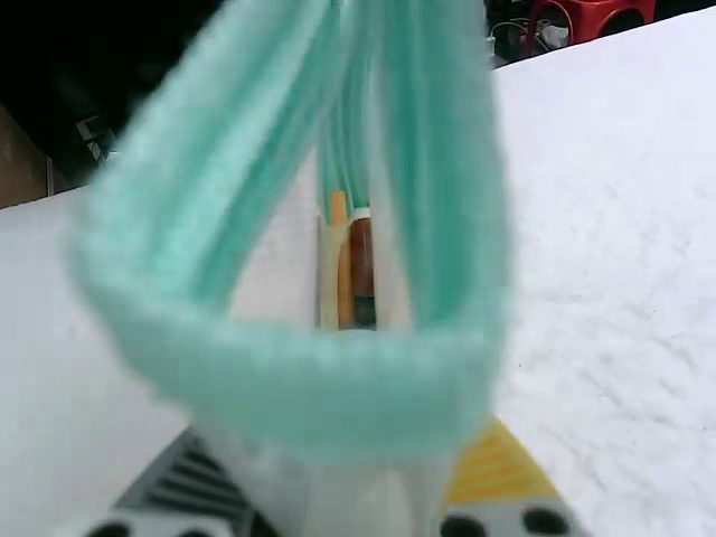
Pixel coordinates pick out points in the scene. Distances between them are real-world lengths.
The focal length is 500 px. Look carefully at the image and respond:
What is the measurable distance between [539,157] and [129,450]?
34.0 centimetres

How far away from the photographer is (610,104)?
0.43 meters

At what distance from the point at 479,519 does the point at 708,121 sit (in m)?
0.44

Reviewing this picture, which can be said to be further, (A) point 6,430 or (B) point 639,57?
(B) point 639,57

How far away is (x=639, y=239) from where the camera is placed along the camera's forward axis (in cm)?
31.6

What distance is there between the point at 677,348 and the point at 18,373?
37.9cm

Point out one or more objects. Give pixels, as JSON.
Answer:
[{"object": "pouch", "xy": [280, 380]}]

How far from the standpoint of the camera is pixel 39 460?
27.0 centimetres

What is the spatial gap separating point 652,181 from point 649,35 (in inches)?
9.58

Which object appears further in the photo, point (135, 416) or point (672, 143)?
point (672, 143)

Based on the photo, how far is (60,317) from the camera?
13.53 inches

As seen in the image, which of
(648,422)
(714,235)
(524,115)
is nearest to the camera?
(648,422)

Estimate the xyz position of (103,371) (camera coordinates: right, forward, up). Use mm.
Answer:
(-153, 305, -64)

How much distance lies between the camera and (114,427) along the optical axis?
10.87 inches

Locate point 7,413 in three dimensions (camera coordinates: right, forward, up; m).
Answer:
(-0.204, 0.294, -0.086)

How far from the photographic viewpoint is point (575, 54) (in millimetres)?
499

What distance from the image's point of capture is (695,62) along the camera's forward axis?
1.497 ft

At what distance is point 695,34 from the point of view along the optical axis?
0.49 metres
